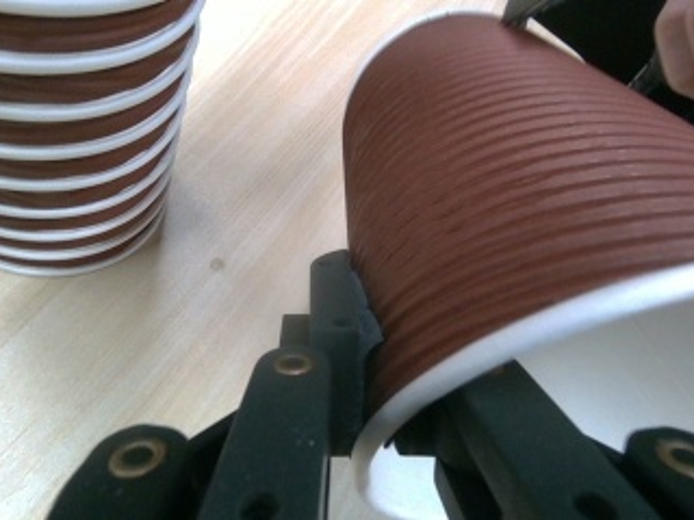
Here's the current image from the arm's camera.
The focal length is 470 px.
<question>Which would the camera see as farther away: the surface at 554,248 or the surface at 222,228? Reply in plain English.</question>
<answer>Given the surface at 554,248 and the surface at 222,228, the farther one from the lens is the surface at 222,228.</answer>
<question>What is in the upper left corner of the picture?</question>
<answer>a stack of paper cups</answer>
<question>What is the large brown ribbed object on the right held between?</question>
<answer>black gripper fingers</answer>
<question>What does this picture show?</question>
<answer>A black gripper holds a brown ribbed paper cup with a white rim above a pale wooden surface, next to a stack of similar cups.</answer>
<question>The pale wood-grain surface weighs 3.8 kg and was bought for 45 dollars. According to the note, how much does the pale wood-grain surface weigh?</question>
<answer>The pale wood-grain surface weighs 3.8 kg.</answer>
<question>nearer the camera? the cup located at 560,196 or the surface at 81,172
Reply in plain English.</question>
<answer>The nearer to the camera, of the cup located at 560,196 and the surface at 81,172, is the cup located at 560,196.</answer>
